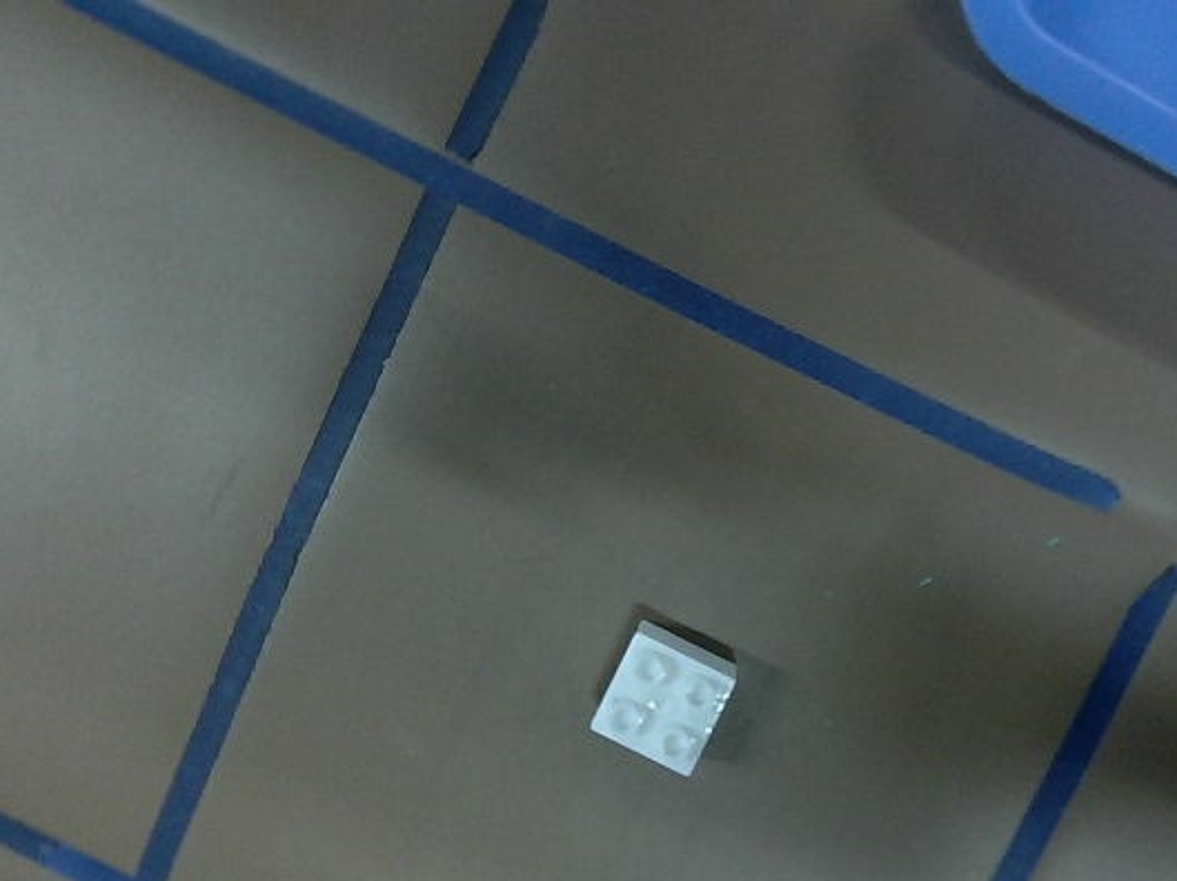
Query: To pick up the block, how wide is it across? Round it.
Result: approx. 3cm
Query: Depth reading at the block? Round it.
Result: approx. 29cm
